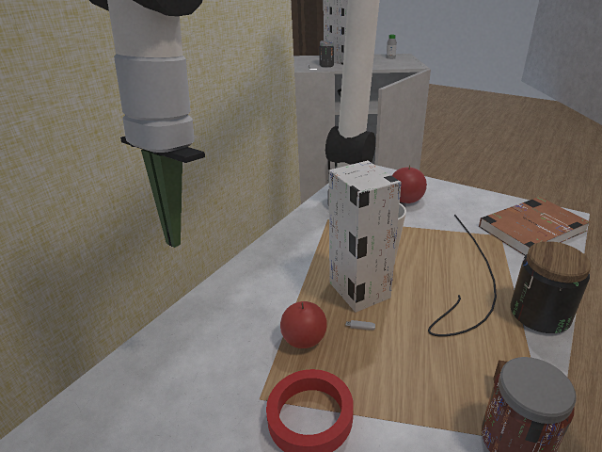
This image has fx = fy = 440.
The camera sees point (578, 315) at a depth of 177.4 centimeters.
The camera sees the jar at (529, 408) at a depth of 40.5 centimeters.
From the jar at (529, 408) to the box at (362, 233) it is 28.9 centimeters.
